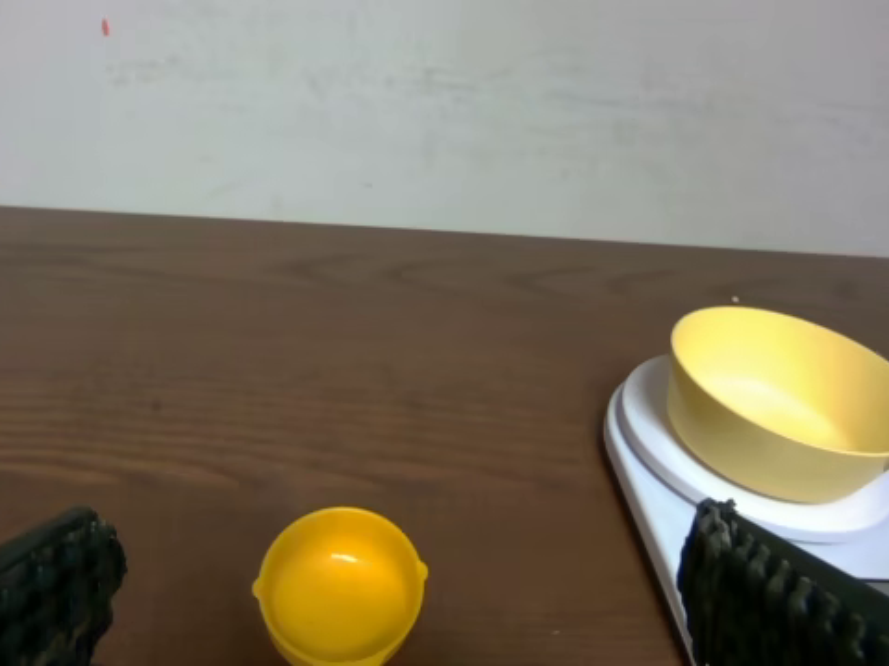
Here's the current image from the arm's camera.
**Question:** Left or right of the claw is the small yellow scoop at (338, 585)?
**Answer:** left

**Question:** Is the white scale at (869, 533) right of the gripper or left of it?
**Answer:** right

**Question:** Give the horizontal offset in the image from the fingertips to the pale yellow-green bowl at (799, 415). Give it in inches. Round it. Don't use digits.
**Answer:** right nine inches

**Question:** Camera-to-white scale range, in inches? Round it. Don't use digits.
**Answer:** eleven inches

